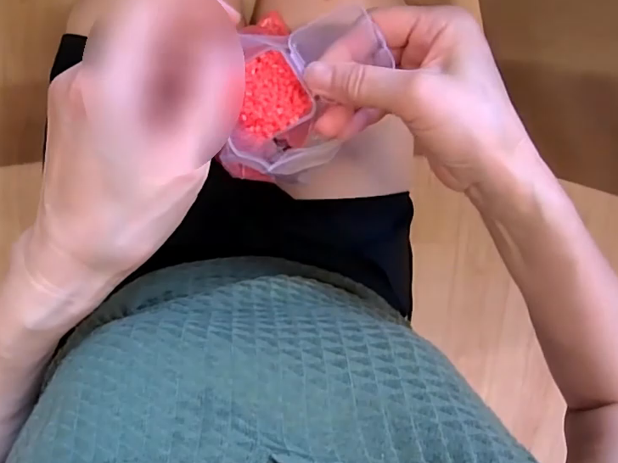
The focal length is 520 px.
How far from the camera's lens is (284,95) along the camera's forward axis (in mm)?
274

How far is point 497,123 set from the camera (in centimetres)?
23.7

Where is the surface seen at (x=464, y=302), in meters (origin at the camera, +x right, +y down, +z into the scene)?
(0.282, 0.123, 0.906)

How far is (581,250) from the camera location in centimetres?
26.6

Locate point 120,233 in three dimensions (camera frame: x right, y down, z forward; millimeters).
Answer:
(-74, 0, 196)

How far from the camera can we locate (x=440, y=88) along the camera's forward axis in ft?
0.764

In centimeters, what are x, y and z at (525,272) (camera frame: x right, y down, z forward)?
(12.9, 2.2, 28.9)

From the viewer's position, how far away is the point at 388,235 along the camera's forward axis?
0.452 meters

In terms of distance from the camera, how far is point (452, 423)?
0.214 metres

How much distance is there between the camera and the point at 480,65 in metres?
0.240

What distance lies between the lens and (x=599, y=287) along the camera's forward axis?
0.273 m

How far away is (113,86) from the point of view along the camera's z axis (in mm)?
180
